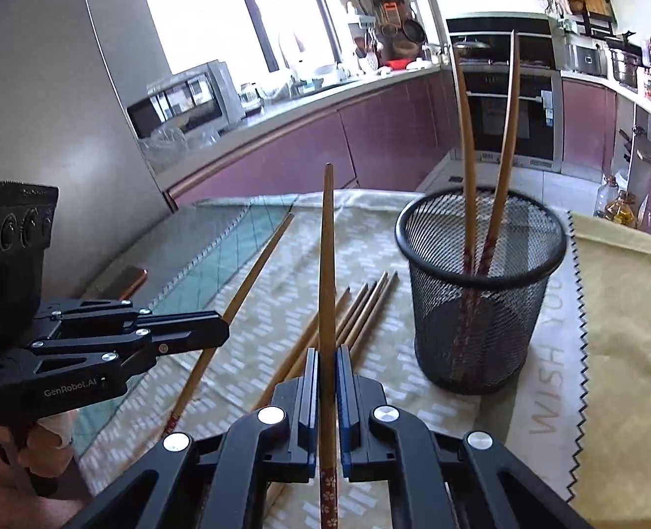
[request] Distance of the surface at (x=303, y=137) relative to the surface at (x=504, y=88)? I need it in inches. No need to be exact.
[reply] 65 in.
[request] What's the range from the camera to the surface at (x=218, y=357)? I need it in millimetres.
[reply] 239 mm.
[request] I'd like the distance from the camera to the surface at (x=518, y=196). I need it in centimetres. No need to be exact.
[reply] 14 cm.
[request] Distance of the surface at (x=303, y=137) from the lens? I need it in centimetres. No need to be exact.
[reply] 94 cm.
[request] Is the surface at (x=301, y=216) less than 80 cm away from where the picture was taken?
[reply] Yes.
